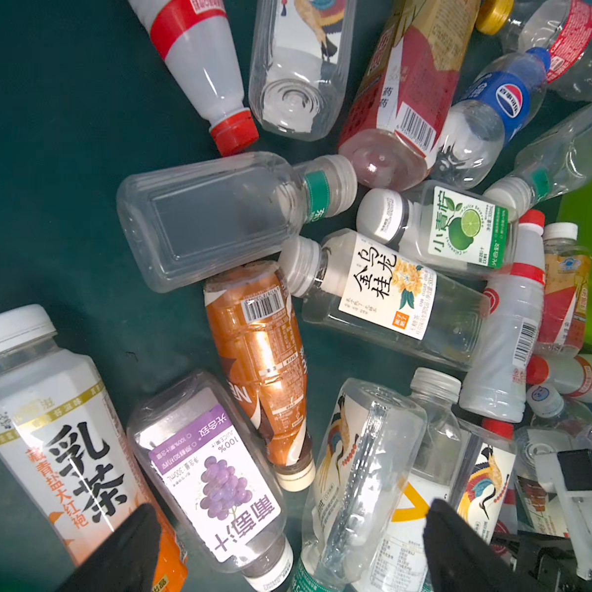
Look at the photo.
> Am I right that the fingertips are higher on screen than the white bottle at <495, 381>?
no
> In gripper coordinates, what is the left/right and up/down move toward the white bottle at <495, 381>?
right: 19.3cm / down: 10.1cm
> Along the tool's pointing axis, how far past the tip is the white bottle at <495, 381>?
~18.6cm
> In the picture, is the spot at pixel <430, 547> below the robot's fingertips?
yes
